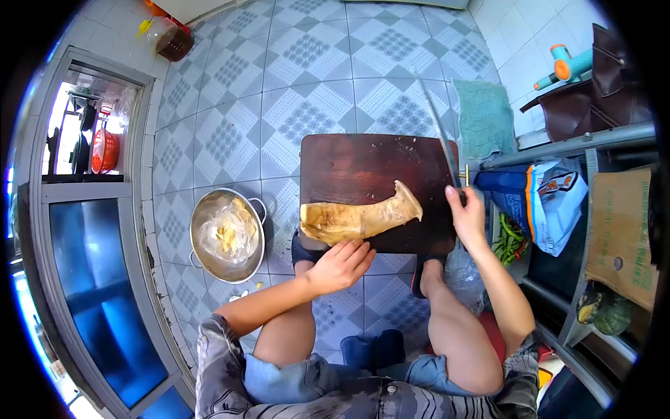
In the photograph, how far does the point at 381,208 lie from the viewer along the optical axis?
17.06 inches

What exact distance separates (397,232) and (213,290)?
716 millimetres

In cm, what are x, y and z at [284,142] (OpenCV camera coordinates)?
(-16.6, -22.4, 62.0)

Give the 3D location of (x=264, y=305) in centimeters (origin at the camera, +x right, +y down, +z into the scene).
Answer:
(-13.6, 16.4, 35.3)

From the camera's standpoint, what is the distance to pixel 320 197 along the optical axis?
463 millimetres

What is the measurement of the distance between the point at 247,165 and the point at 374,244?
47.0 cm

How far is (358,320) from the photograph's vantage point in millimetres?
656

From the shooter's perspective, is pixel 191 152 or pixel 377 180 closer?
pixel 377 180

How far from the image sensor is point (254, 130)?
0.627 m

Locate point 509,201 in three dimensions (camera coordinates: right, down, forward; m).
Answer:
(0.395, -0.033, 0.382)

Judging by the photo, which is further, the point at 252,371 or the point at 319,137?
the point at 319,137

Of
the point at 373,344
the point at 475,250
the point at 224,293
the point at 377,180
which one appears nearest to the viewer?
the point at 475,250

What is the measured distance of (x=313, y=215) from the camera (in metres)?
0.424

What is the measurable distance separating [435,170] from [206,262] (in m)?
0.738

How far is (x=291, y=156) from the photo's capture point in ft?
2.049

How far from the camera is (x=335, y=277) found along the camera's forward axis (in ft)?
1.202

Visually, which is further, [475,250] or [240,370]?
[475,250]

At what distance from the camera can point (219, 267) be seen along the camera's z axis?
2.017ft

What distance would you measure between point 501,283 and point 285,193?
1.962 ft

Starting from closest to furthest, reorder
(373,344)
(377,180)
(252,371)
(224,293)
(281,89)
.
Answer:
(252,371) → (377,180) → (373,344) → (281,89) → (224,293)

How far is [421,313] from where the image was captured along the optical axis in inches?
25.10

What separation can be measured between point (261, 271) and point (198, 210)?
29.6 centimetres

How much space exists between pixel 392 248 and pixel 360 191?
14.4 cm
